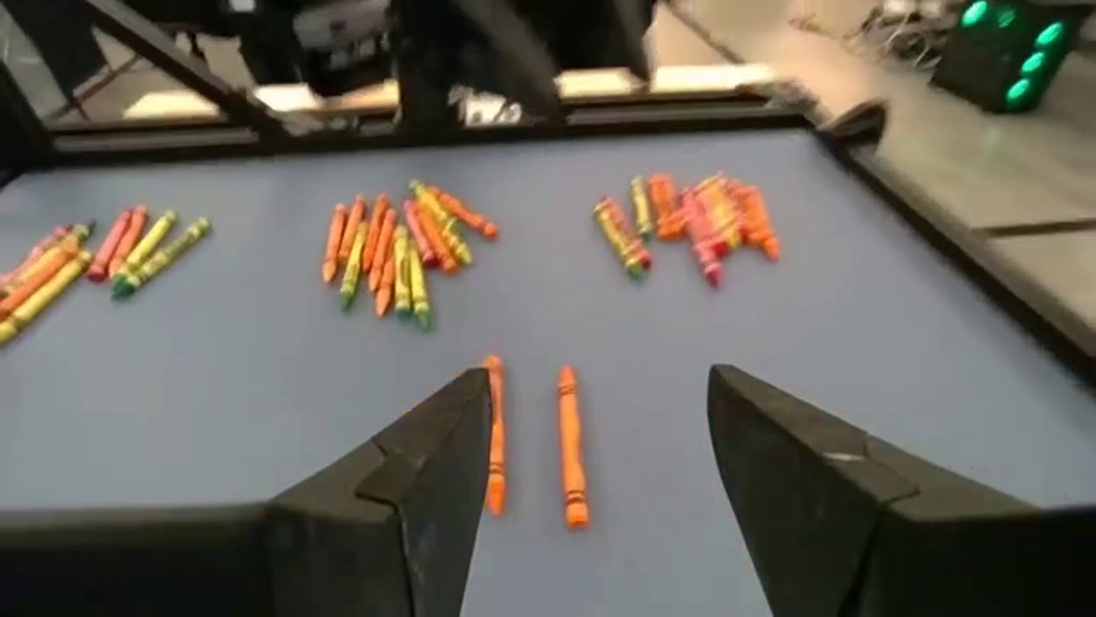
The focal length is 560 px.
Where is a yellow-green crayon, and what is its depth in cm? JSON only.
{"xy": [161, 259], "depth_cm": 37.5}
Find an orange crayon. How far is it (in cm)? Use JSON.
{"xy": [576, 511], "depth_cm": 23.6}
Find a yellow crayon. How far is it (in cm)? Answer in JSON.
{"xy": [31, 307], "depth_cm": 34.0}
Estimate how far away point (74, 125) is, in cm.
52.2
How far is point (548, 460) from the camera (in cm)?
26.3
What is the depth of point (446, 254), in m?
0.377
